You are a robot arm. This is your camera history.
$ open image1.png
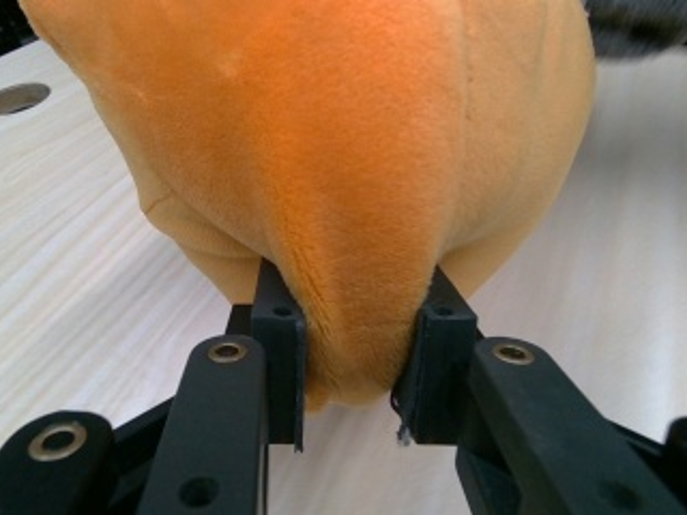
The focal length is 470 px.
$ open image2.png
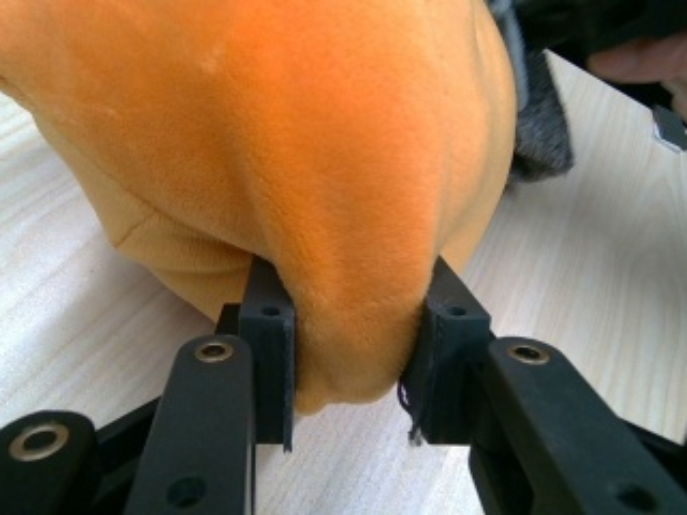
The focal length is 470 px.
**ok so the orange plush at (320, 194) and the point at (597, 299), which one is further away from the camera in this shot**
the point at (597, 299)

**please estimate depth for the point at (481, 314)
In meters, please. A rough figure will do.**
0.08 m

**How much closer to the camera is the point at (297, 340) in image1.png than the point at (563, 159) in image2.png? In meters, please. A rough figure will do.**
0.12 m

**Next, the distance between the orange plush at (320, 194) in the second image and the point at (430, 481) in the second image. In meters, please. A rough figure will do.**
0.11 m

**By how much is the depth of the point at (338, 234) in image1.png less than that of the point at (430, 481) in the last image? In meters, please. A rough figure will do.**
0.07 m

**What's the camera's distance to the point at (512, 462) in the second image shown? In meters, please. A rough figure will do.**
0.07 m

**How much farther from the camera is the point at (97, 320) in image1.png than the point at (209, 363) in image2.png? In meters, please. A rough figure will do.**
0.11 m

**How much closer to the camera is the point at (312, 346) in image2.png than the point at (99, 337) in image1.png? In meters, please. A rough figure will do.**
0.09 m

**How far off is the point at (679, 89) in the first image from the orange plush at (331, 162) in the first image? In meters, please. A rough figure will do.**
0.33 m

